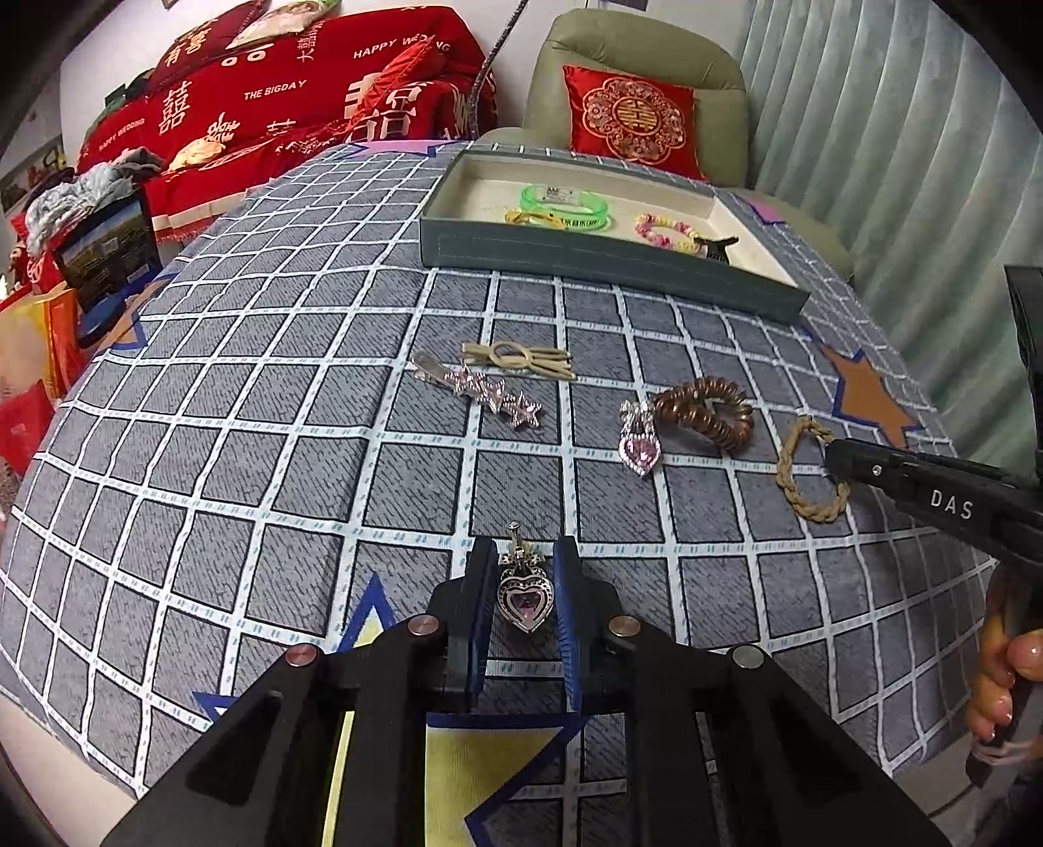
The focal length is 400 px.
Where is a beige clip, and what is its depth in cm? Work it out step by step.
Position in the image: (522, 359)
Endpoints: (462, 348), (571, 366)
Size in the image = sqrt((571 - 462)^2 + (366 - 348)^2) = 110 px
Physical size ≈ 5.4 cm
Depth = focal length * physical size / size in the image = 400 * 5.4 / 110 = 19.6 cm
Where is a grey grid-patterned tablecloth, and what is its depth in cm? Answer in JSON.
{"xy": [261, 457], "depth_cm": 14.5}
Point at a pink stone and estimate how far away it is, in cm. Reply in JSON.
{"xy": [525, 597], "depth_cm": 12.5}
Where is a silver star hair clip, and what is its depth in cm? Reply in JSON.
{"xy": [483, 391], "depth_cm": 17.7}
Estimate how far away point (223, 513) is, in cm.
12.7
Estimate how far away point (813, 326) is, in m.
0.280
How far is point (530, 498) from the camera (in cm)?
15.2
